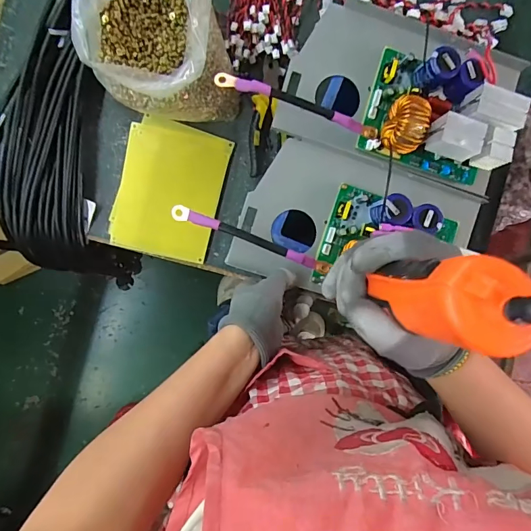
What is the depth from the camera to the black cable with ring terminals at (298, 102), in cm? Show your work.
Edges: (215, 75), (377, 131)
Physical span across the line of sight ≈ 19.4 cm
Span in pixels = √((377 − 215)² + (131 − 75)²) = 171 px
Focal length ≈ 410 px
Distance = focal length × physical span ÷ span in pixels = 410 × 19.4 ÷ 171 = 46.5 cm
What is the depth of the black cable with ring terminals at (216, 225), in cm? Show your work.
Edges: (171, 210), (330, 268)
Physical span across the line of sight ≈ 19.3 cm
Span in pixels = √((330 − 171)² + (268 − 210)²) = 169 px
Distance = focal length × physical span ÷ span in pixels = 410 × 19.3 ÷ 169 = 46.8 cm
